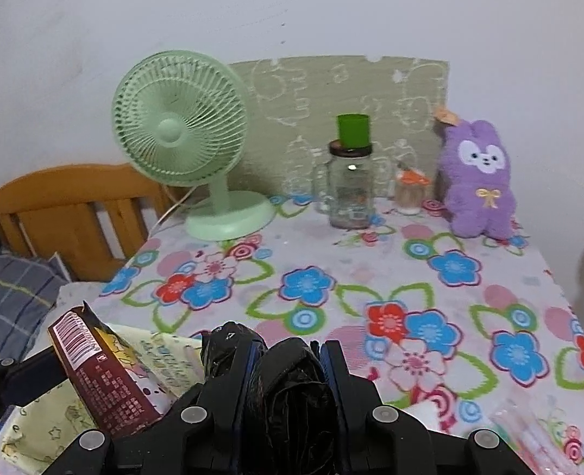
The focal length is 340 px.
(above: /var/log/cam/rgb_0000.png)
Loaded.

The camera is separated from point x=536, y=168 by 55.7 cm.
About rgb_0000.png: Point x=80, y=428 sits 22.5 cm from the camera.
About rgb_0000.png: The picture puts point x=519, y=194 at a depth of 59.5 cm.
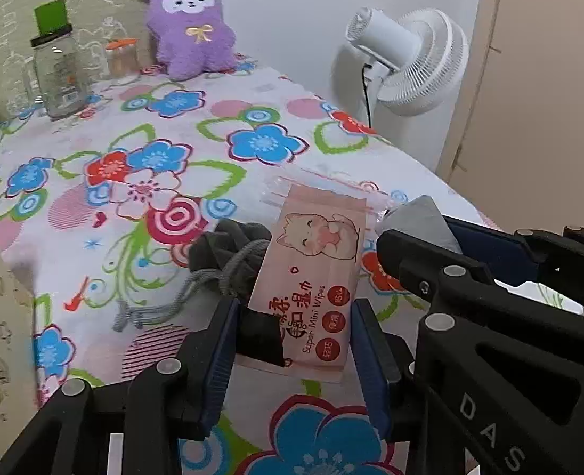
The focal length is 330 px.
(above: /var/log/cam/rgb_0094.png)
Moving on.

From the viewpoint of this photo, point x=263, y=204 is 26.2 cm away.
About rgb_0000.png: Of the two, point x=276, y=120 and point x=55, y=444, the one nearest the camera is point x=55, y=444.
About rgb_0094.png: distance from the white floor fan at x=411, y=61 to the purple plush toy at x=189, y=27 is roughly 47.7 cm
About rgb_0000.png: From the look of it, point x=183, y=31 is 55.3 cm from the camera.
